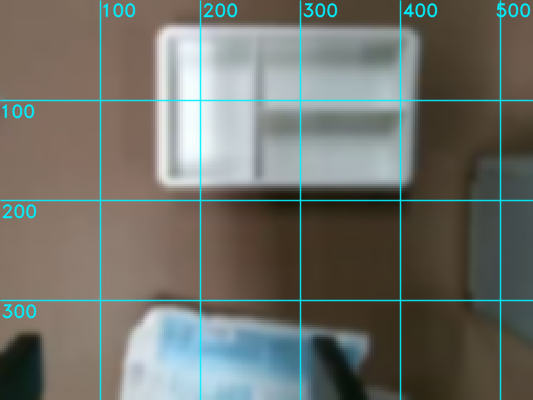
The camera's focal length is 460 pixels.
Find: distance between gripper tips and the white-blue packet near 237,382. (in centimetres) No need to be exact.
I estimate 34 cm.
